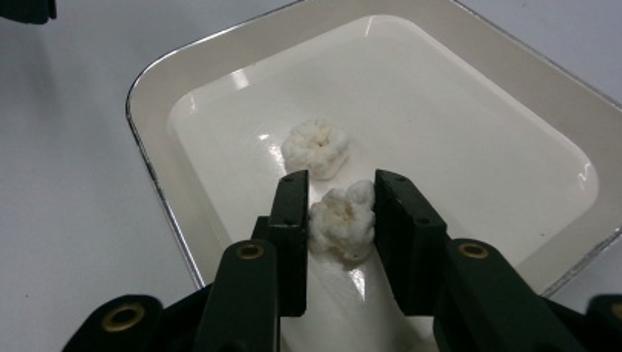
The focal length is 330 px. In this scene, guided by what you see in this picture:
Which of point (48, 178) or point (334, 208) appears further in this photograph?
point (48, 178)

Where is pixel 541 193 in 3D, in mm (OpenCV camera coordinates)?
(82, 6, 117)

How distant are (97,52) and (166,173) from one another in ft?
0.332

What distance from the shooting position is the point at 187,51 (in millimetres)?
143

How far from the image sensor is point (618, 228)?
0.099m

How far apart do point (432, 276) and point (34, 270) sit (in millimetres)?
127

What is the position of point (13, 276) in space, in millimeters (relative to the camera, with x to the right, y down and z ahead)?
(-100, 34, 112)

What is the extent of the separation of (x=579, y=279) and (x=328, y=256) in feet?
0.263

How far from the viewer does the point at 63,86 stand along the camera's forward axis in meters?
0.161

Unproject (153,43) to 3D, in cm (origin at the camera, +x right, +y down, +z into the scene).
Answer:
(-8.3, -7.0, 17.6)

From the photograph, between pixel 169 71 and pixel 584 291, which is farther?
pixel 169 71

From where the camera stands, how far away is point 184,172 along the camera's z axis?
128 mm

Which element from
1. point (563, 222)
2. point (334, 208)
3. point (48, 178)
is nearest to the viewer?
point (334, 208)

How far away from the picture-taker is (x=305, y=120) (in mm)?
141

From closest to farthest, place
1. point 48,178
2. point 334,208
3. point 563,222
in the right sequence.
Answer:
point 334,208
point 563,222
point 48,178

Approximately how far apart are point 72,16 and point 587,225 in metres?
0.268

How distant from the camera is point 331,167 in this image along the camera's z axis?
0.120 m

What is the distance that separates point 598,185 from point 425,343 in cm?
8.5

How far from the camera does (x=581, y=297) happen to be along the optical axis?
101mm

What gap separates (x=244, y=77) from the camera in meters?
0.157

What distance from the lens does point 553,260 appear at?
0.104 m

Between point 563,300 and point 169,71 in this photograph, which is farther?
point 169,71

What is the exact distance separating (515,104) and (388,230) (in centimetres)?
9.9
